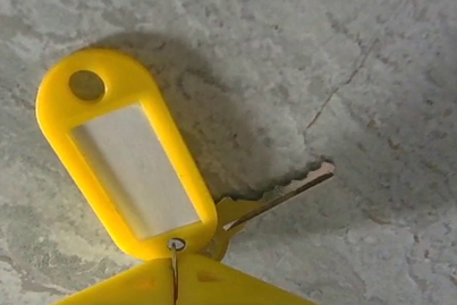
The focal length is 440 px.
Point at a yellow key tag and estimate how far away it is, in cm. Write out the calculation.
Location: (104, 117)
Opposite edges: (76, 182), (178, 131)
Size in the image = √((178 - 76)² + (182 - 131)²) = 114 px
True size ≈ 2.1 cm
Distance = focal length · true size / size in the image = 440 · 2.1 / 114 = 8.1 cm
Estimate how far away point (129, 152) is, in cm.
8.1
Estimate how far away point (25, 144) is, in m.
0.08
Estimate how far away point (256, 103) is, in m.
0.08
